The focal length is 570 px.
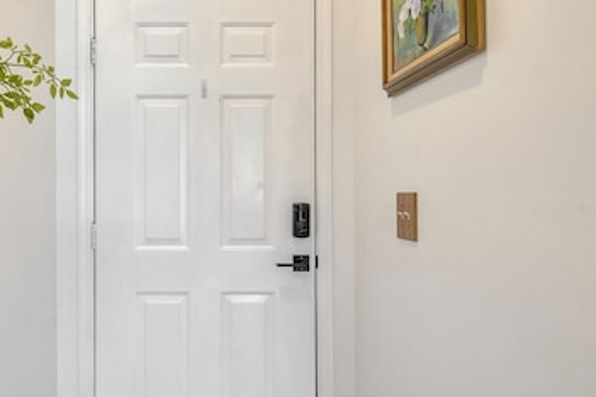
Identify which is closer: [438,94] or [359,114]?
[438,94]

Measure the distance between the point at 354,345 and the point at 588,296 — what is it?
1426mm

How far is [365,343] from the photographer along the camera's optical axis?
221 centimetres

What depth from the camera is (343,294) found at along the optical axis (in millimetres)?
2349

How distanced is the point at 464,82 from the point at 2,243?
4.45ft

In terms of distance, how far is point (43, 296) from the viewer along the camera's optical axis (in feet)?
6.59

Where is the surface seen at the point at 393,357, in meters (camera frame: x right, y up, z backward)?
(0.29, -0.50, -1.92)

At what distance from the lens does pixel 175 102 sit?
2.23 meters

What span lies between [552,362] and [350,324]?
50.8 inches

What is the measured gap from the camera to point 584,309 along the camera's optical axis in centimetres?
102

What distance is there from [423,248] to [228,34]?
1172 millimetres

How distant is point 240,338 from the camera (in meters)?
2.30

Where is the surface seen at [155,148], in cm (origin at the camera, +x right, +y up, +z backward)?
(-57, 20, -222)

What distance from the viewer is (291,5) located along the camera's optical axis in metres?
2.30

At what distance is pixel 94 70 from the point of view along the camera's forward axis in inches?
85.5

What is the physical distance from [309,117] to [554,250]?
135 centimetres

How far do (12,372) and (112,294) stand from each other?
560 mm

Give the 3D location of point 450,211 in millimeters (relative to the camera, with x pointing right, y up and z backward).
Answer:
(367, -30, -1501)

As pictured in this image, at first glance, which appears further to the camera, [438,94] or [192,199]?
[192,199]

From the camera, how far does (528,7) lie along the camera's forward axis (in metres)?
1.15
